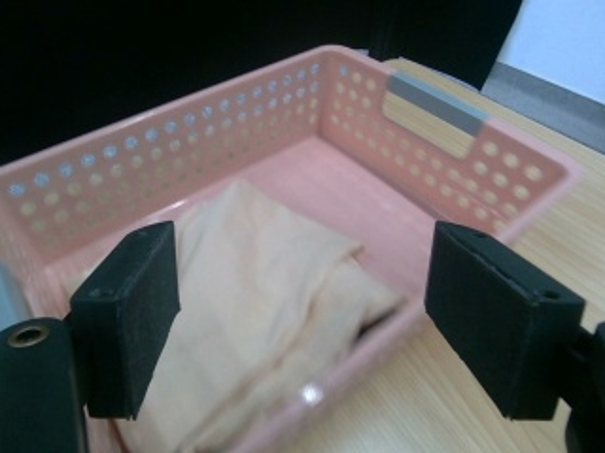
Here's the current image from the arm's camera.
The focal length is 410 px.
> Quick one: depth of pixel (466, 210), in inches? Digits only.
12.1
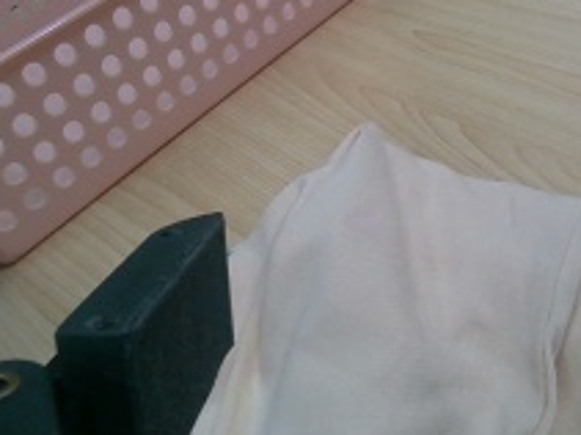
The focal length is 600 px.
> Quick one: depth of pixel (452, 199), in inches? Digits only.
8.5
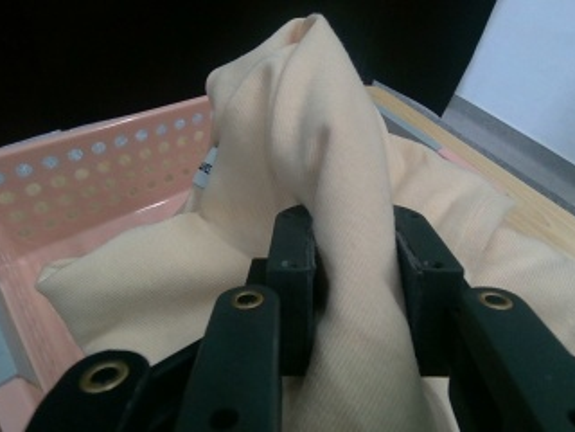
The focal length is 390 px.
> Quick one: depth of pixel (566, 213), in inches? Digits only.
15.1
